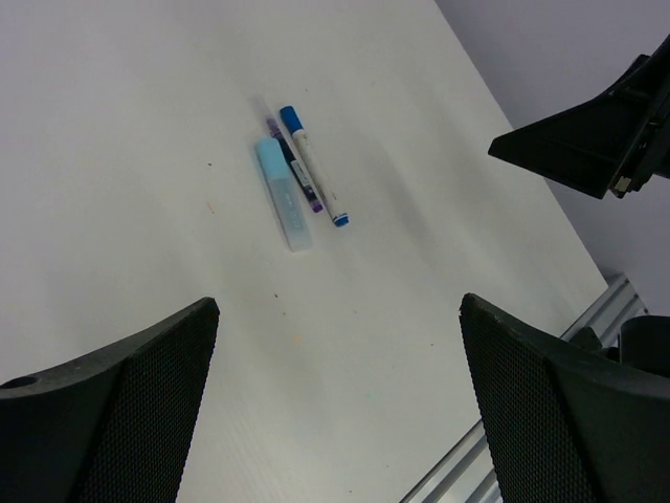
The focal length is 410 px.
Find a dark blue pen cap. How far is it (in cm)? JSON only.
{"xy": [289, 117], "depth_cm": 44.1}
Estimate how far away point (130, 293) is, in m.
0.30
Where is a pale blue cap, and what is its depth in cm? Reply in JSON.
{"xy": [273, 162], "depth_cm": 40.0}
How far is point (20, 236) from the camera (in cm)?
28.2
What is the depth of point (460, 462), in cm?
39.6
